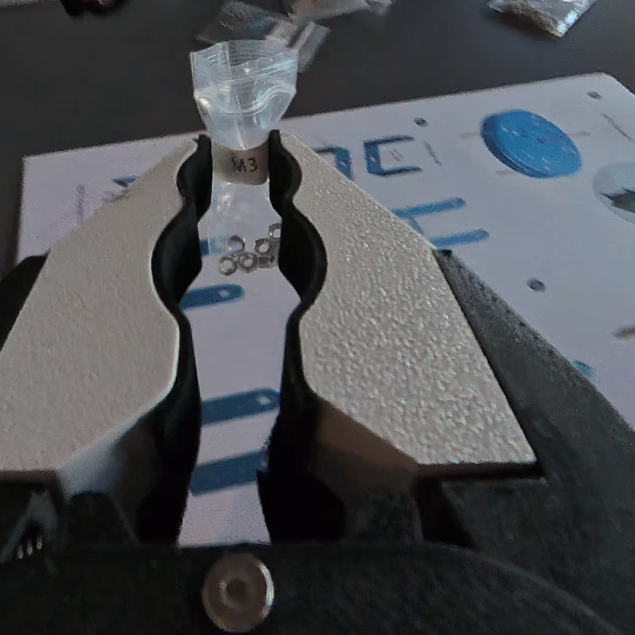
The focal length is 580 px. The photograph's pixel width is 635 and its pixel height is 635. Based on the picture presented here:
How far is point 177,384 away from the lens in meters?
0.07

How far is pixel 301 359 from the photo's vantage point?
0.08 metres

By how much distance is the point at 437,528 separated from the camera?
2.76 inches

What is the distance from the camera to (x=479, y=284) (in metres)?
0.09

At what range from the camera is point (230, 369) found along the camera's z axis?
194mm

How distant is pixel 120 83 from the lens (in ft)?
0.86

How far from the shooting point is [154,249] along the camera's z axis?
0.305ft

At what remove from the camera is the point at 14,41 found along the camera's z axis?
26.9cm
